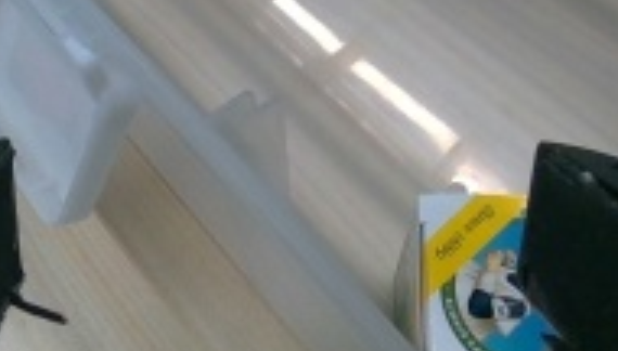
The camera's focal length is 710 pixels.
measured distance the spot at (430,300) to the round picture label at (476,313): 0.9 centimetres
the round picture label at (476,313) depth value: 15.4 centimetres
point-to-point distance the spot at (486,89)–the spot at (76,82): 15.2 centimetres
distance camera to the spot at (326,336): 22.0 centimetres
distance from camera to the spot at (76,82): 16.2 centimetres
the spot at (304,258) or the spot at (486,89) in front: the spot at (304,258)
